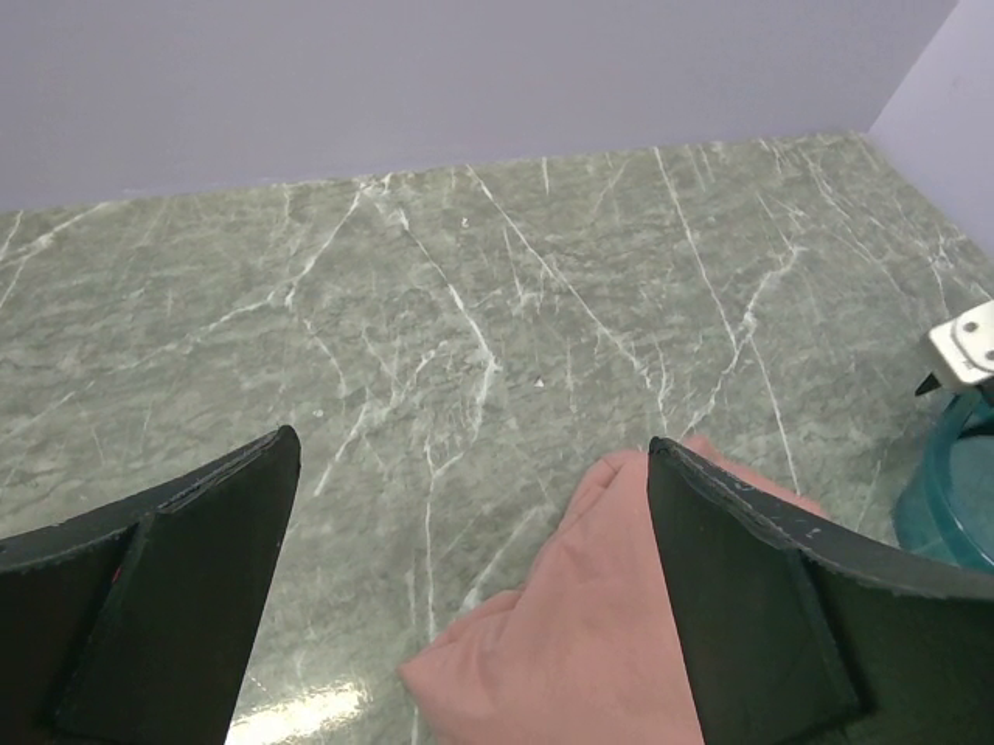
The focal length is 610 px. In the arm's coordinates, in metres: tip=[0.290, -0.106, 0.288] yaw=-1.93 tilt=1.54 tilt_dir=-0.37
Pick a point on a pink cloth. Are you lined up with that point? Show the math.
Pink cloth: pixel (567, 658)
Going straight down, the gripper lands at: (419, 676)
Error right in the picture ≈ 0.083 m
Error up in the picture ≈ 0.007 m
Picture right, in the arm's axes = (cos(yaw), sin(yaw)) = (cos(-1.93), sin(-1.93)) = (-0.352, -0.936)
Picture up, in the arm's axes = (-sin(yaw), cos(yaw)) = (0.936, -0.352)
Move = error right * picture right + error up * picture up = 0.083 * (-0.352, -0.936) + 0.007 * (0.936, -0.352) = (-0.023, -0.080) m
Goal = tip + move = (0.290, -0.106) + (-0.023, -0.080) = (0.267, -0.186) m
Distance to move = sqrt((-0.023)^2 + (-0.080)^2) = 0.083 m
Lined up (within 0.02 m)? 0.083 >= 0.02, so no
